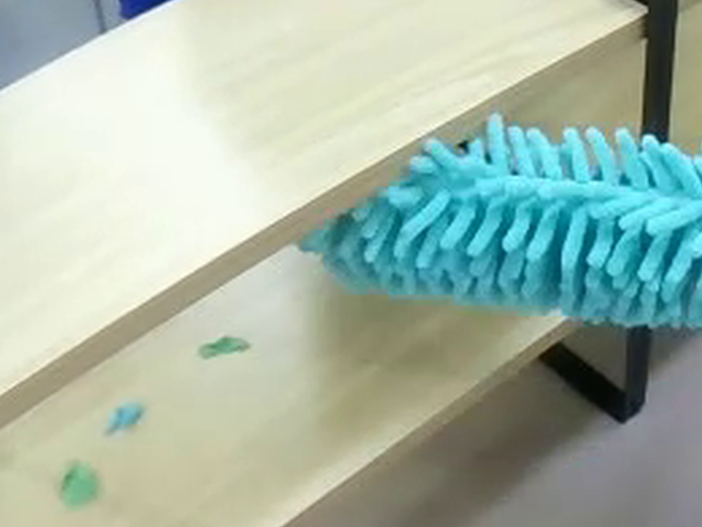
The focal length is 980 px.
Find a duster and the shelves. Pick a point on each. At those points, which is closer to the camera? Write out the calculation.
Duster: at (652, 231), depth ≈ 39.1 cm
Shelves: at (379, 58), depth ≈ 44.1 cm
Compare the depths: 39.1 < 44.1
Closer: duster
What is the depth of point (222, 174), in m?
0.40
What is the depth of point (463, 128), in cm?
41.5
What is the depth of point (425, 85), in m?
0.42
